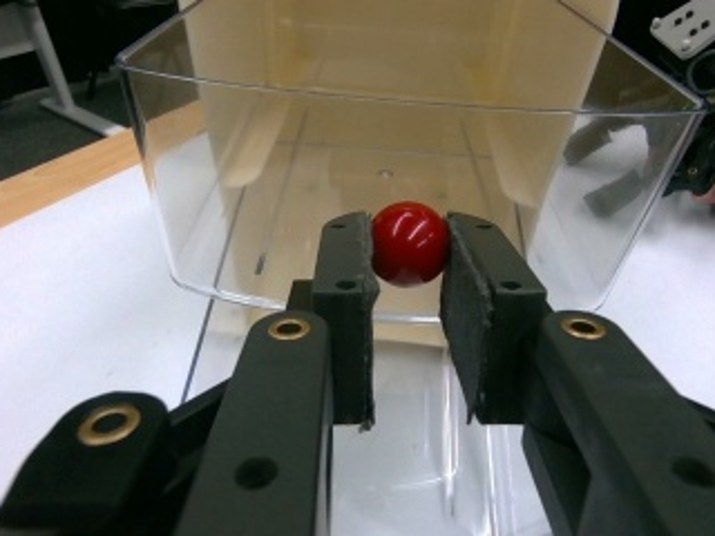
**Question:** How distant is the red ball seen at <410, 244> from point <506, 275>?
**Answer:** 0.025 m

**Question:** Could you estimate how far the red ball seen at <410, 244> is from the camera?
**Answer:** 0.103 m

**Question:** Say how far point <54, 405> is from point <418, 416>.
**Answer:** 0.173 m

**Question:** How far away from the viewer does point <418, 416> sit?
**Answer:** 0.233 m

